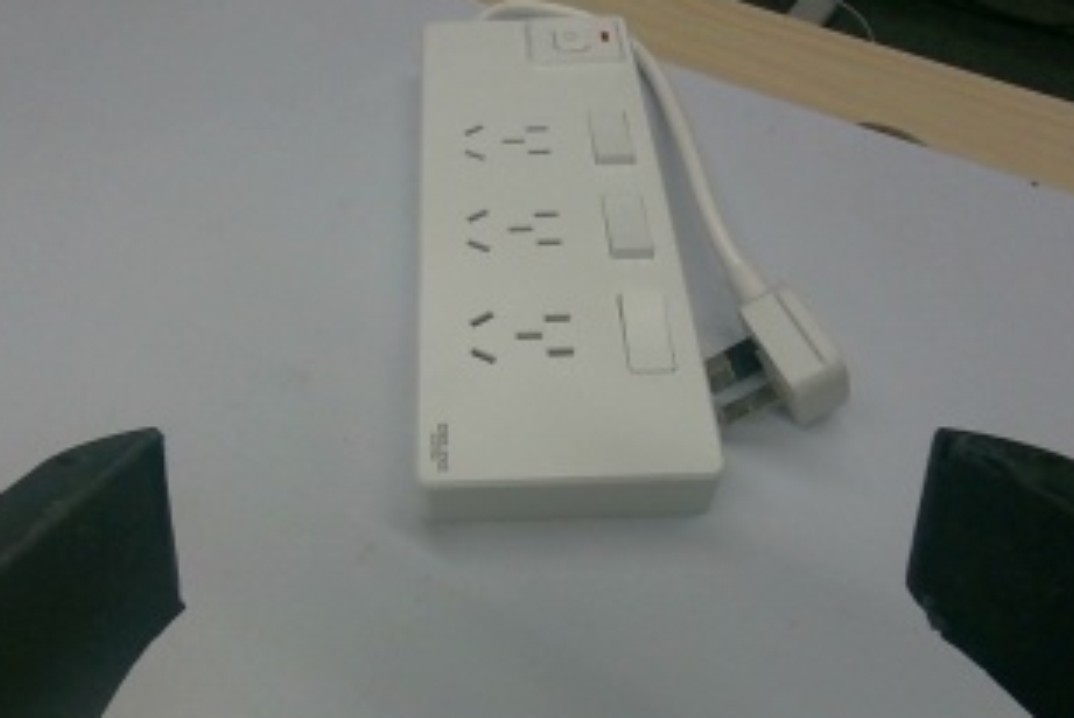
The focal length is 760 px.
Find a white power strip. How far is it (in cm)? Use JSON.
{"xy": [564, 394], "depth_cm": 22.2}
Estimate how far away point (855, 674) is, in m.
0.202
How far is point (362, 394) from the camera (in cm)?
25.2
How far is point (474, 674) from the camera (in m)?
0.204
